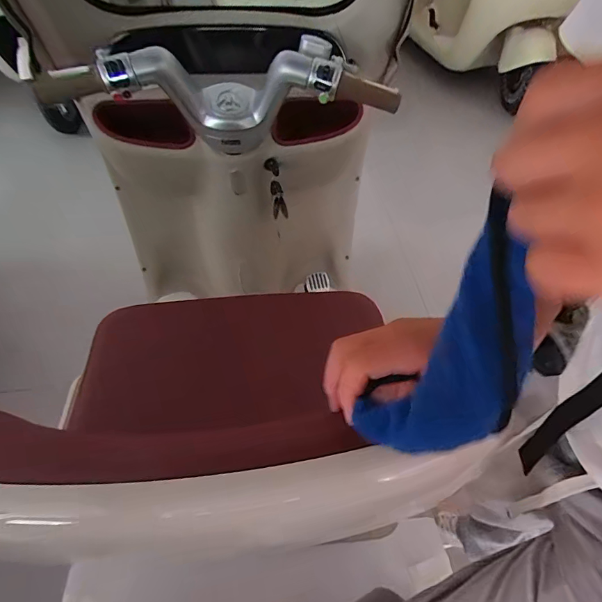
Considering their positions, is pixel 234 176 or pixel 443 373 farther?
pixel 234 176

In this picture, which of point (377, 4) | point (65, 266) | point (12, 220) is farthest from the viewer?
point (65, 266)

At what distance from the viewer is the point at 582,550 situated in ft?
1.060

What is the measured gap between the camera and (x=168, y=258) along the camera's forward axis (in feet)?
4.563

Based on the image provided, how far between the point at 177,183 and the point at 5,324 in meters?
1.580

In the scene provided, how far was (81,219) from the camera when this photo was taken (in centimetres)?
184.0

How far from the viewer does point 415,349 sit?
25.5 centimetres

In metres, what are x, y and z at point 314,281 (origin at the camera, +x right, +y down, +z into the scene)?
(0.043, -0.063, 1.242)

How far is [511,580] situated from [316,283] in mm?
964

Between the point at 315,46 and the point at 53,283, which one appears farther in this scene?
the point at 53,283

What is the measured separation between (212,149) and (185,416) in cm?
57.5

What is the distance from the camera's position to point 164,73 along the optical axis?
68.9cm

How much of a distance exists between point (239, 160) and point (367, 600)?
2.717ft

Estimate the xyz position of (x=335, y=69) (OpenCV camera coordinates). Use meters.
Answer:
(0.059, -0.399, 0.675)

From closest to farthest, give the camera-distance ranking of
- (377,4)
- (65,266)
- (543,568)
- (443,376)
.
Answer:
(443,376), (543,568), (377,4), (65,266)

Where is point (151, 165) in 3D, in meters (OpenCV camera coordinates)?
(-0.394, -0.357, 1.029)

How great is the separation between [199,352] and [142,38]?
781 mm

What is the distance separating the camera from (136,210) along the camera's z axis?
120.9cm

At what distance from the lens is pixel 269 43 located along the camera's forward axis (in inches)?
39.73

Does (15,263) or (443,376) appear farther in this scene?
(15,263)

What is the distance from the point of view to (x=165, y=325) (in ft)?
2.547

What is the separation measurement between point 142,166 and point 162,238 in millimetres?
337

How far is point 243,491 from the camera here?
243mm
